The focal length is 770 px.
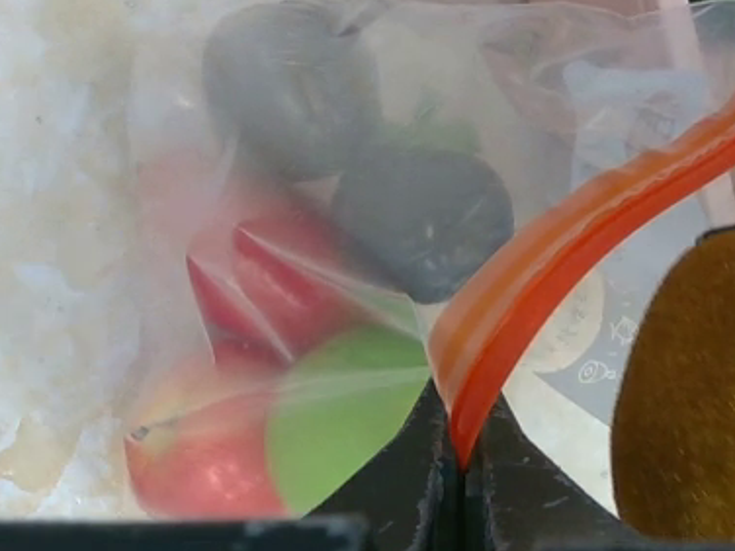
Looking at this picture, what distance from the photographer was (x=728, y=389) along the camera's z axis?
0.11 meters

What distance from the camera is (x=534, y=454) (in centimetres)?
10.1

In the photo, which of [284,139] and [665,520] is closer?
[665,520]

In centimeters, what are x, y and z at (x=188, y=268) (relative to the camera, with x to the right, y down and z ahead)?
(-7.6, -0.3, 34.4)

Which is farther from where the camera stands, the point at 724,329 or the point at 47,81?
the point at 47,81

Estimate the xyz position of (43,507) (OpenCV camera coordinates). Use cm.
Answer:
(-14.0, 10.1, 34.7)

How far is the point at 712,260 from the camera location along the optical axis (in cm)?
12.2

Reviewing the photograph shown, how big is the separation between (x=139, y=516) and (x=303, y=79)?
21.0cm

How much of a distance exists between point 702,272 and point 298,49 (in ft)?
0.88

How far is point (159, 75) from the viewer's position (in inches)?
13.80

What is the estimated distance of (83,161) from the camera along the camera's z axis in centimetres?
34.6

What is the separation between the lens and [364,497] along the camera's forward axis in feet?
0.29

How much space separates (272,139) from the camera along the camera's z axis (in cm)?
35.1

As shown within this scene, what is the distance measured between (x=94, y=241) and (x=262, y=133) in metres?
0.09

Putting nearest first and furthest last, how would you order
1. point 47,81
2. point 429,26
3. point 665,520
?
point 665,520 < point 47,81 < point 429,26

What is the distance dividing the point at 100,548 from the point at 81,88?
0.34 metres

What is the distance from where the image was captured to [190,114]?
353mm

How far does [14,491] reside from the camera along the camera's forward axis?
345 millimetres

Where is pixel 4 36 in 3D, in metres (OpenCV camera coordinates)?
(-0.150, -0.100, 0.339)

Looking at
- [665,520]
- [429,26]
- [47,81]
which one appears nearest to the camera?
[665,520]

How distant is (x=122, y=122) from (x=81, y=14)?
0.05 meters

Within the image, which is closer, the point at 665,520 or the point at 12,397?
the point at 665,520
